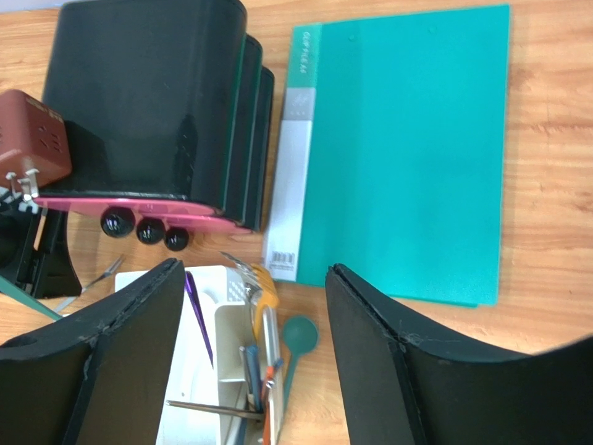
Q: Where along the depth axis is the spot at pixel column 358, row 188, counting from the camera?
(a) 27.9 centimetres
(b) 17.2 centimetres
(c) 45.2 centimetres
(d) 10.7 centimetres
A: (c)
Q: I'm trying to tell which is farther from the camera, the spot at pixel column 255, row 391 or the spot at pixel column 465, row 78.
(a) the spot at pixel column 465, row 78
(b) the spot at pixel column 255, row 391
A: (a)
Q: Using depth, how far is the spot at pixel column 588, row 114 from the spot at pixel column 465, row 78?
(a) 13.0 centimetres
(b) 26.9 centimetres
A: (a)
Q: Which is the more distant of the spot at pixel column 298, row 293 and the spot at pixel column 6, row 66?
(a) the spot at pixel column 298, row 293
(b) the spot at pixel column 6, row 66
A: (b)
